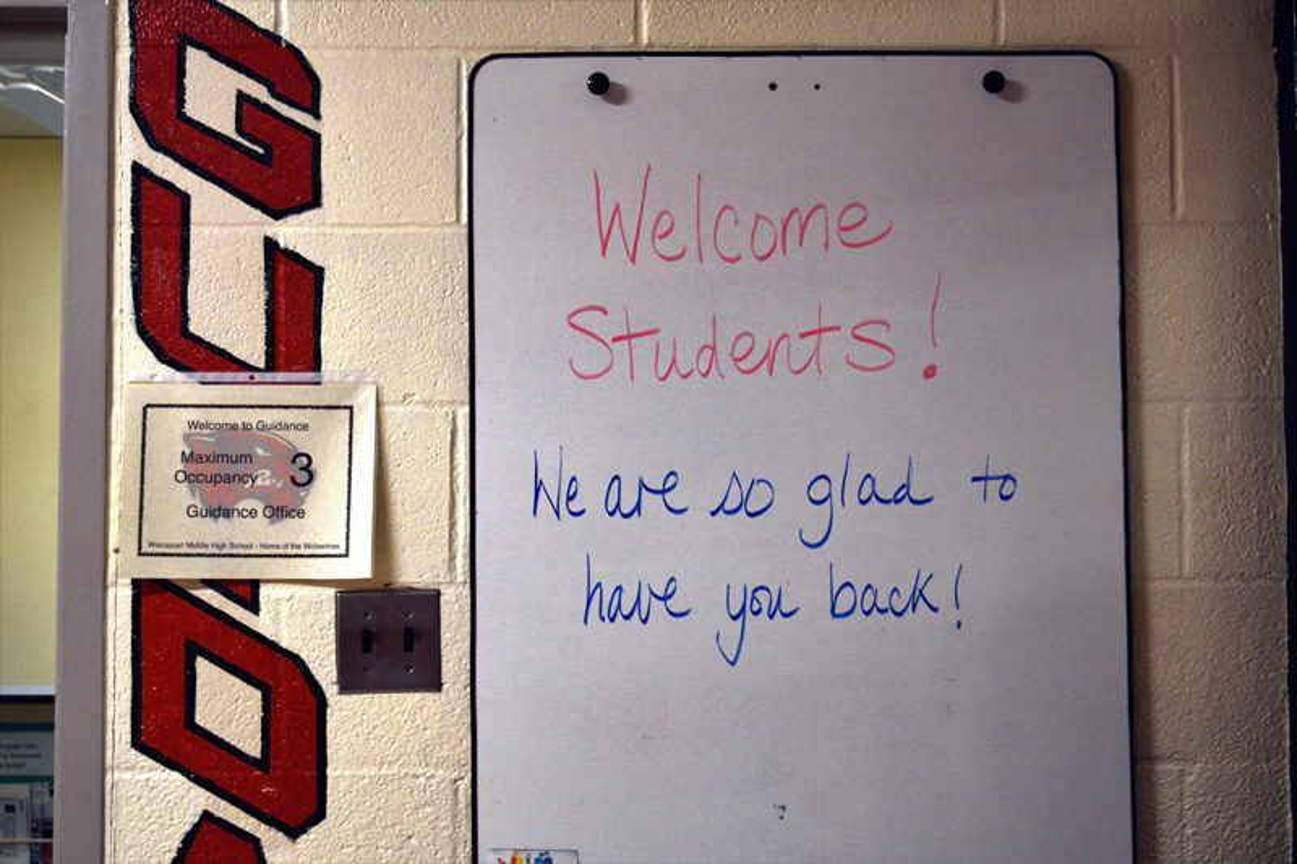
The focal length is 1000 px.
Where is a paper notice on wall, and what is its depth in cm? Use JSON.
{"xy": [247, 479], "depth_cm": 112.4}
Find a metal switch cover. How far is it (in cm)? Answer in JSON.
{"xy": [388, 641], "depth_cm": 112.1}
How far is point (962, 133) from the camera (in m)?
1.143
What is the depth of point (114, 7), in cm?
114.4
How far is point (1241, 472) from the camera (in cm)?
114.1
